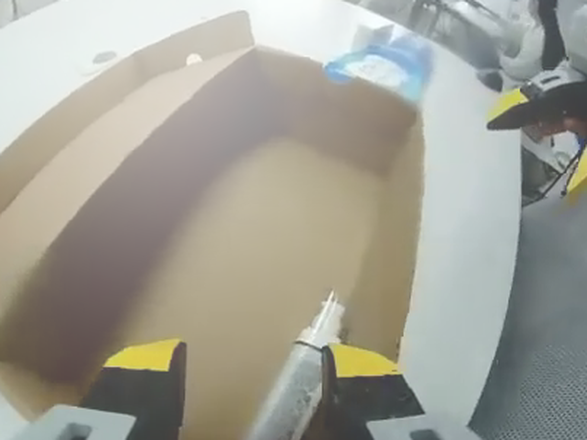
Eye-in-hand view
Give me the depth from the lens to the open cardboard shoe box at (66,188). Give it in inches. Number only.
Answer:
5.7
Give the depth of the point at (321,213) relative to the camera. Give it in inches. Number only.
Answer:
10.0
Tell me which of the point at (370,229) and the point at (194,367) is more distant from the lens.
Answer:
point at (370,229)
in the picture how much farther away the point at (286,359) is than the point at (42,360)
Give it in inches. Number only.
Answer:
2.9
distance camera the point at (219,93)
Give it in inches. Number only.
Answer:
8.3
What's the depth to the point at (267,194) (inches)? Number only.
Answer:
10.0
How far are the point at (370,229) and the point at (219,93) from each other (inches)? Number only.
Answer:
6.4
